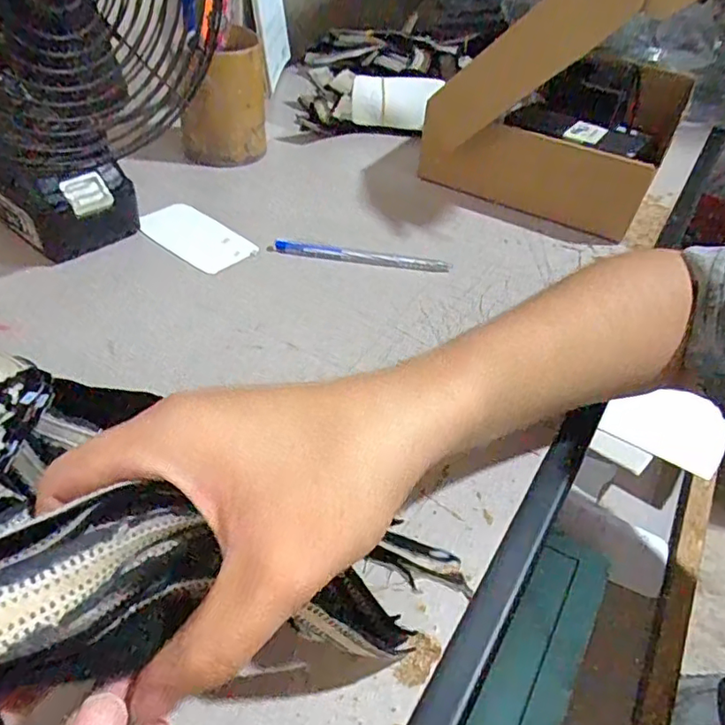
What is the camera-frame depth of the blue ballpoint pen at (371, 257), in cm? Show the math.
Opposite edges: (273, 246), (450, 269)
True size parallel to the image plane ~ 14.0 cm
Size in the image = sqrt((450 - 273)**2 + (269 - 246)**2) = 178 px
Focal length ~ 560 px
Distance = focal length * true size / size in the image = 560 * 14.0 / 178 = 44.0 cm
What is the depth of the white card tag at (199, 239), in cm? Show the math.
Opposite edges: (140, 217), (259, 250)
True size parallel to the image plane ~ 9.8 cm
Size in the image = sqrt((259 - 140)**2 + (250 - 217)**2) = 123 px
Distance = focal length * true size / size in the image = 560 * 9.8 / 123 = 44.6 cm
